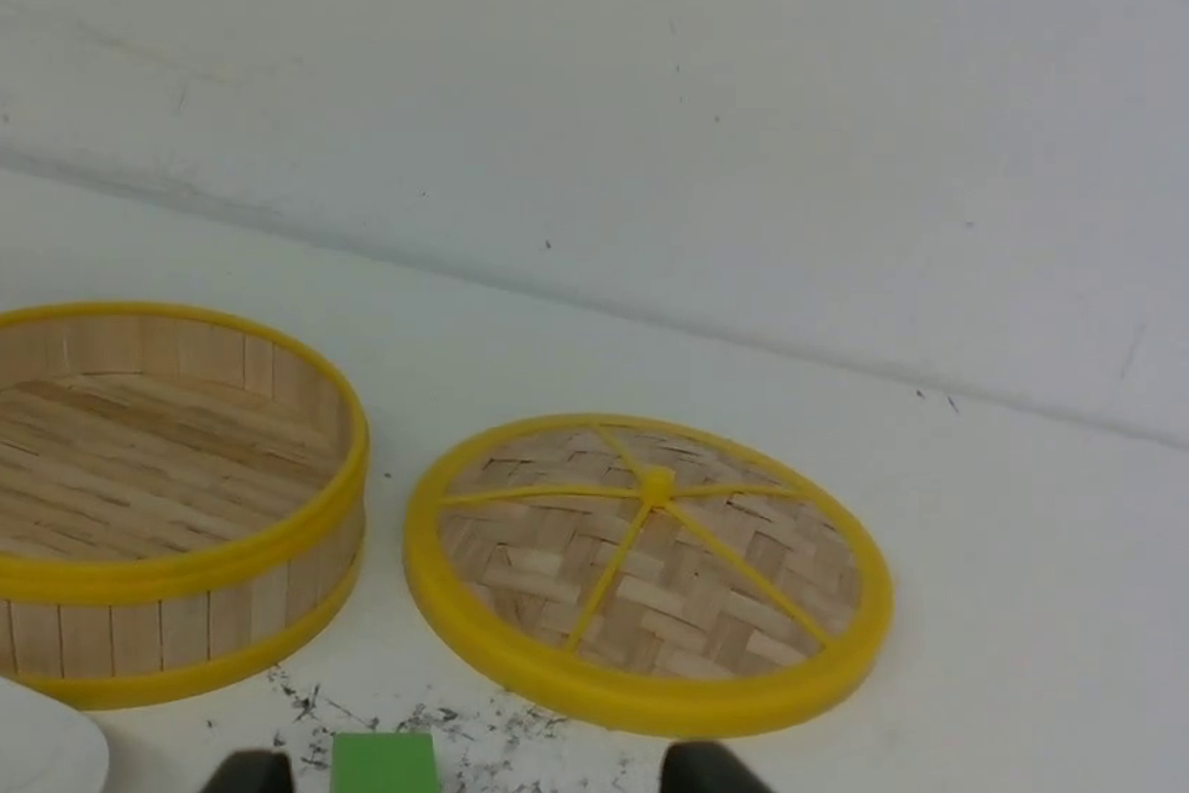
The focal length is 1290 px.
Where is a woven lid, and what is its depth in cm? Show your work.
Pixel: (644, 574)
Endpoints: (408, 513), (881, 637)
Size in the image = √((881 − 408)² + (637 − 513)²) = 489 px
True size ≈ 21.2 cm
Depth = focal length × true size / size in the image = 1290 × 21.2 / 489 = 55.9 cm
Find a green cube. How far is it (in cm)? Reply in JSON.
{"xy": [385, 773], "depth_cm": 43.9}
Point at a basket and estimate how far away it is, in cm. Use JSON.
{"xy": [100, 453], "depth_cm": 59.8}
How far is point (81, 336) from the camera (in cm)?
63.7
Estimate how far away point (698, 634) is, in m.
0.53
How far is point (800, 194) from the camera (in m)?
0.74
